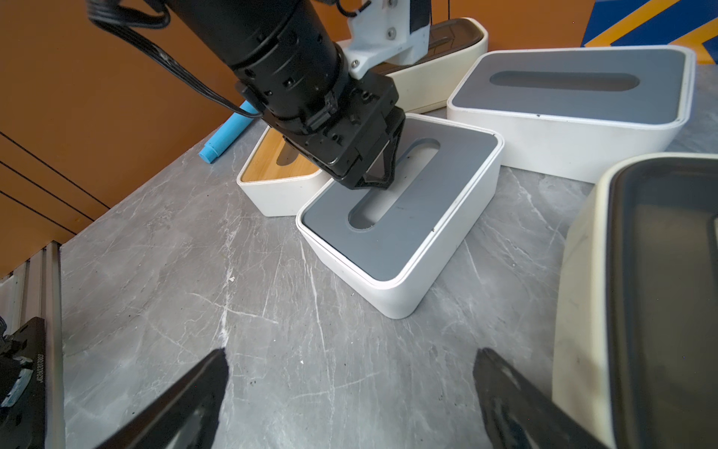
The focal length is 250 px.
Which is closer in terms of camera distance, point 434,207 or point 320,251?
point 434,207

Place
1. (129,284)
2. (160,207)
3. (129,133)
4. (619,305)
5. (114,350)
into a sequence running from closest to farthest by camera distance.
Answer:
(619,305)
(114,350)
(129,284)
(160,207)
(129,133)

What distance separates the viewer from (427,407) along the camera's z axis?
0.179 m

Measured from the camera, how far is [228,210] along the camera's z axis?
391mm

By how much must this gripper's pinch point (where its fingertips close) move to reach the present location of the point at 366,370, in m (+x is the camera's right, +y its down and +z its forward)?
(0.012, 0.064, 0.108)

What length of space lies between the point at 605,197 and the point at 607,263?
47 mm

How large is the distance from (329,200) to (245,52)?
14.3cm

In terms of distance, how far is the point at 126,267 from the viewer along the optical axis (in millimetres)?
380

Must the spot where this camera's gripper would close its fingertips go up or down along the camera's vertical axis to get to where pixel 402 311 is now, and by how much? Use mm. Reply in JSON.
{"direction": "down", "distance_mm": 21}

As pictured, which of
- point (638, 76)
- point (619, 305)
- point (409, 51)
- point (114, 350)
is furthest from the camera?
point (114, 350)

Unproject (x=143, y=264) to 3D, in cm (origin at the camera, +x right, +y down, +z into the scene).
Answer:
(-30.9, 6.3, 37.3)

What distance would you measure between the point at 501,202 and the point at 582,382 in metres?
0.173

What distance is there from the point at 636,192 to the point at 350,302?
0.218m

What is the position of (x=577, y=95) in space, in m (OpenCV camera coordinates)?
(0.214, -0.109, 0.238)

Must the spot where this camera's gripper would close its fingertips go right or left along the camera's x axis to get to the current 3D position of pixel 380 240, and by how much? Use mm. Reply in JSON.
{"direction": "right", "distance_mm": 23}

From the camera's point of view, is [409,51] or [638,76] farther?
[638,76]

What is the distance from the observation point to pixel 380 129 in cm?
17.5

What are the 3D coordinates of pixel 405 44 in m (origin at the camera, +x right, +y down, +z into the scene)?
(0.040, -0.120, 0.186)

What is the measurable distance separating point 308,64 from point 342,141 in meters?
0.045

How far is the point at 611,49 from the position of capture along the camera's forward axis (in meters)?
0.259

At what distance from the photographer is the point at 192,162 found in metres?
0.528

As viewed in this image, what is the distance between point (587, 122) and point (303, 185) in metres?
0.274

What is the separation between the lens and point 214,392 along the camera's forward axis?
85 millimetres

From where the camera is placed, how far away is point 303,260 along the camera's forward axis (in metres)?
0.289

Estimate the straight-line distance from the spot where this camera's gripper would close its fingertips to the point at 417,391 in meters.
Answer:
0.124

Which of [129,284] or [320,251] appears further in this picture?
[129,284]

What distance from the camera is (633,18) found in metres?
0.329
